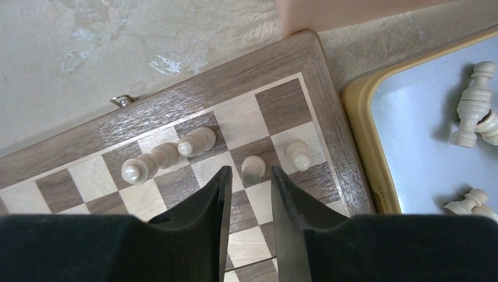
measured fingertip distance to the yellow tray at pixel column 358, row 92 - 3.1 in
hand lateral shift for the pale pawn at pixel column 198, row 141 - left: 1.2 in
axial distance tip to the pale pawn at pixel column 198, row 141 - 0.5 in
